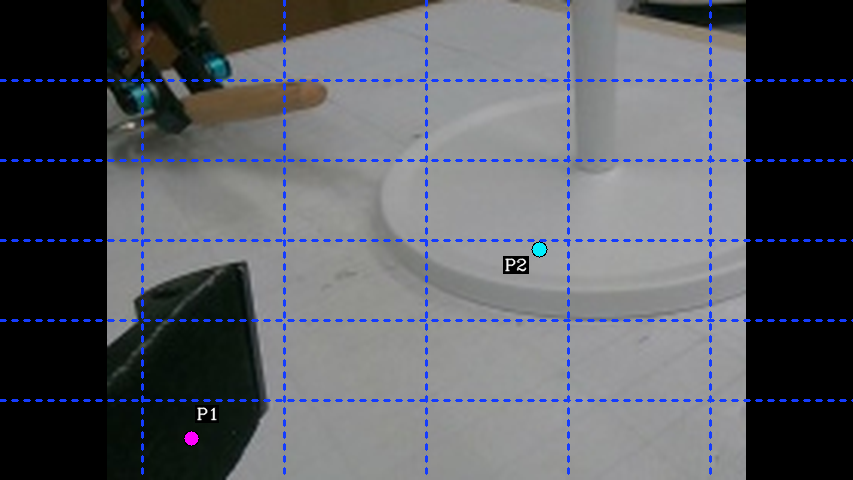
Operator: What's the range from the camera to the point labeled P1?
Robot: 3.1 inches
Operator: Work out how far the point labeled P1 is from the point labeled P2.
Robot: 7.6 inches
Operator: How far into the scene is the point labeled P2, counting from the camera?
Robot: 10.2 inches
